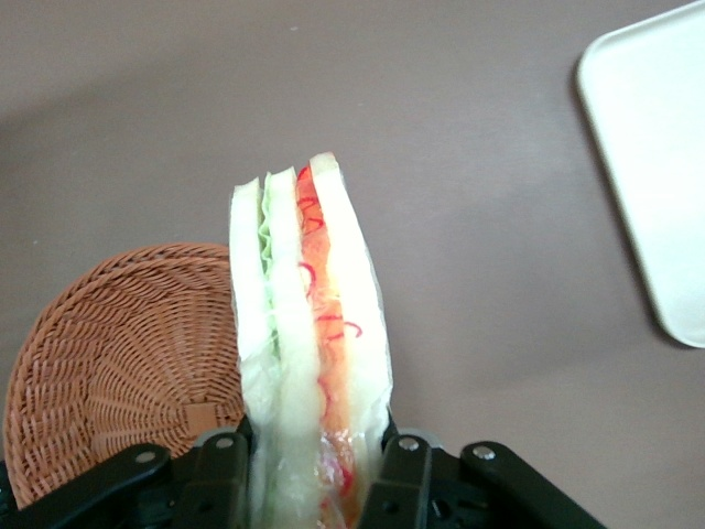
i need the depth for pixel (191, 478)
Reply in plain English.
Answer:
The camera sees pixel (191, 478) at a depth of 9.9 cm.
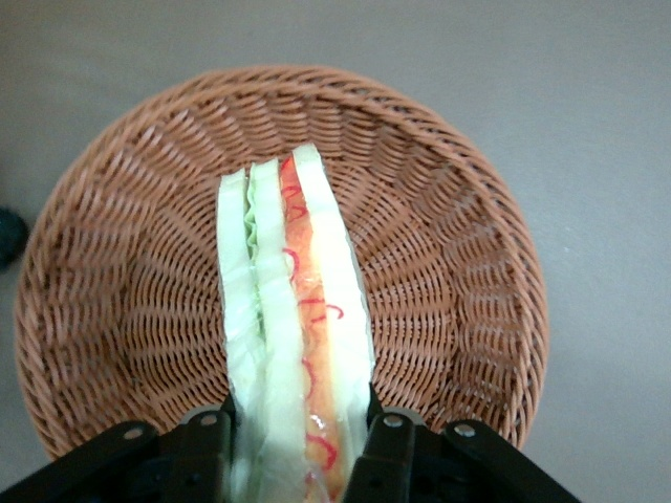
i need the depth for pixel (177, 168)
Reply in plain English.
Answer:
The camera sees pixel (177, 168) at a depth of 24.6 cm.
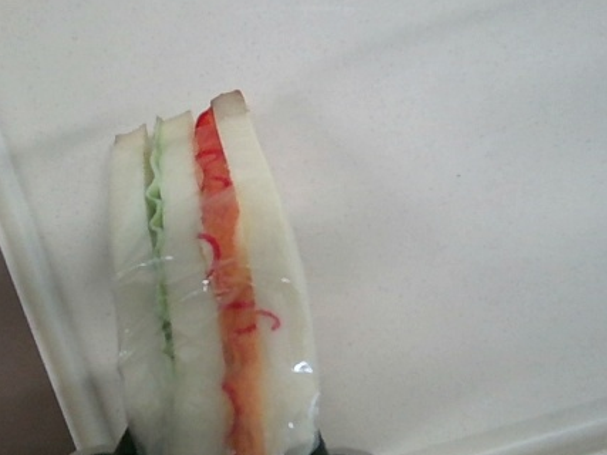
i need the depth for the tray at (482, 151)
Reply in plain English.
Answer:
The camera sees the tray at (482, 151) at a depth of 22.2 cm.
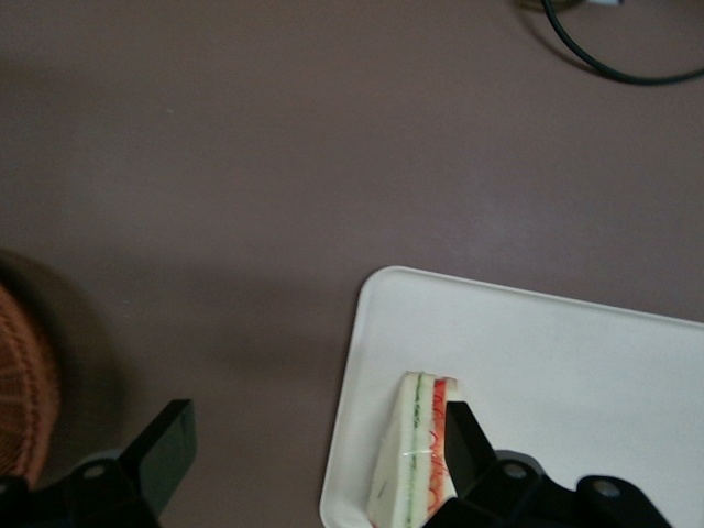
i need the depth for pixel (477, 42)
Reply in plain English.
Answer:
The camera sees pixel (477, 42) at a depth of 38.5 cm.
